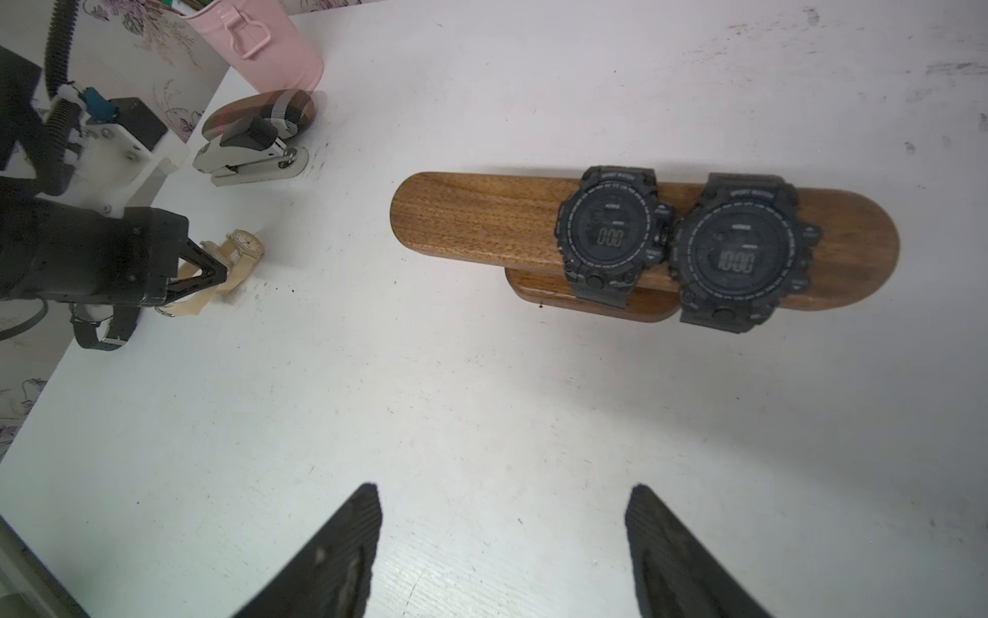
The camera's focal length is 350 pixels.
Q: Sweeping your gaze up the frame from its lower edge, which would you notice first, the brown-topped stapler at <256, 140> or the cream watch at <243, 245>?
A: The cream watch
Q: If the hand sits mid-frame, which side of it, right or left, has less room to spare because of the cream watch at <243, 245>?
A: Left
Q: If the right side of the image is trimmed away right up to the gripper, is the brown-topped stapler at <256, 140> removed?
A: No
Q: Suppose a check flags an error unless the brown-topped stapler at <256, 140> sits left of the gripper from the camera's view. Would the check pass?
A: Yes
